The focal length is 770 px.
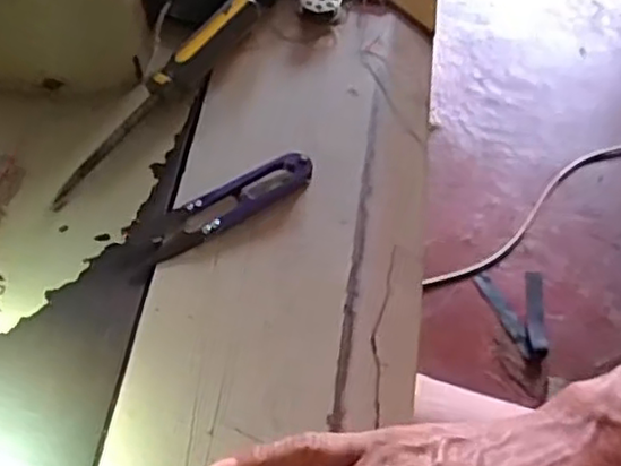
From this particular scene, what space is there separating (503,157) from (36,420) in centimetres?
123.6

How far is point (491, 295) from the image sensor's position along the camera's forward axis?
4.089 feet

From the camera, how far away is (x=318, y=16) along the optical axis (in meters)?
0.464

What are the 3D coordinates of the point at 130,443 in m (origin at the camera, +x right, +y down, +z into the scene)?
(-0.074, 0.087, 0.312)

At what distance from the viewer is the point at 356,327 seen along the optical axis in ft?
1.161

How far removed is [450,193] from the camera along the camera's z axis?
4.379ft

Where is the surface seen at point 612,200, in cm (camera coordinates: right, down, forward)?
(50.8, -5.6, 138.0)

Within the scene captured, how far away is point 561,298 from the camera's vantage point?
122.1 cm

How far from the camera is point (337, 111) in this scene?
0.430 meters

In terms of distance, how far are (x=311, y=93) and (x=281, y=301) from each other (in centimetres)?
13.7

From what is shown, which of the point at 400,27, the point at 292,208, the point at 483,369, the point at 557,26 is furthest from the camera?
the point at 557,26

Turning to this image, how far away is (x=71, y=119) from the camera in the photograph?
417 millimetres

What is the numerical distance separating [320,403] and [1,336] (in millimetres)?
147

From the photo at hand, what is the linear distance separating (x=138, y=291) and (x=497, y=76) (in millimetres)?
1321

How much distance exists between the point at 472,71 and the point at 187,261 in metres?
1.289

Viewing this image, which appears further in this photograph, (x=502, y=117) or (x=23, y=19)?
(x=502, y=117)

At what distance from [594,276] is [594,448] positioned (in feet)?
3.232

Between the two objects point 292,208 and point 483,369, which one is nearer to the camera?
point 292,208

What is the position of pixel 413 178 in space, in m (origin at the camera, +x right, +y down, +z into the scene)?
(0.055, -0.030, 0.426)

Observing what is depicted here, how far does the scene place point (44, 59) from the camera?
0.410 meters

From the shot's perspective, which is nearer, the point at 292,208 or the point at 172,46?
the point at 292,208

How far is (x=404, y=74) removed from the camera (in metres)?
0.453

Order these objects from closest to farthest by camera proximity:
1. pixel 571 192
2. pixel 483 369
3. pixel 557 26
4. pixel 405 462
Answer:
1. pixel 405 462
2. pixel 483 369
3. pixel 571 192
4. pixel 557 26
